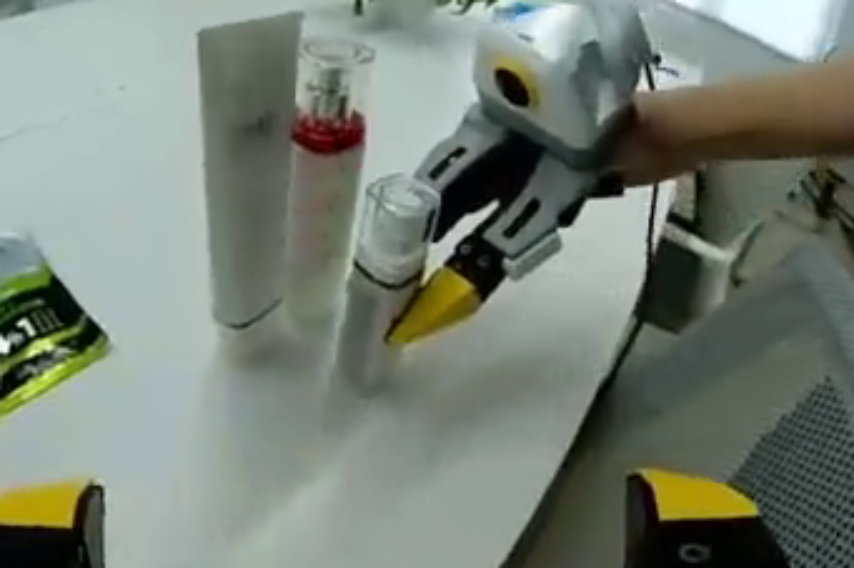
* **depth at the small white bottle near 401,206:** 0.23 metres
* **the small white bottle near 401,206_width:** 0.03 metres
